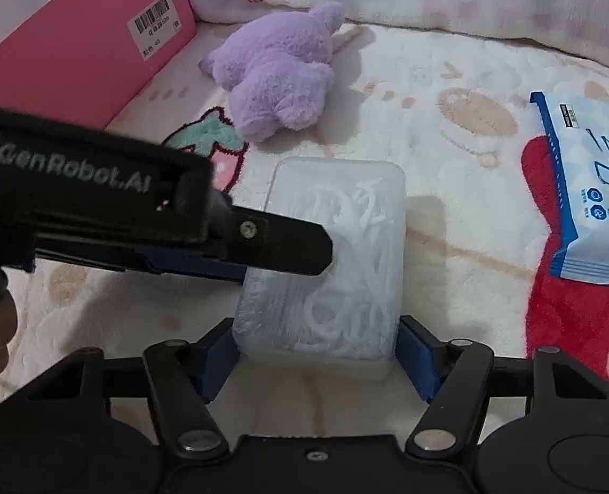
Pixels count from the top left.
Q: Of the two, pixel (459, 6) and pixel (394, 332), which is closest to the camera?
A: Of pixel (459, 6) and pixel (394, 332), the shallower in depth is pixel (394, 332).
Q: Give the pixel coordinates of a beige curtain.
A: This photo doesn't show any beige curtain.
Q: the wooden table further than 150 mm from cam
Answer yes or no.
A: I can't find the wooden table in this picture.
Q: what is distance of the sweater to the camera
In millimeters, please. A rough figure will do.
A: I can't find the sweater in this picture.
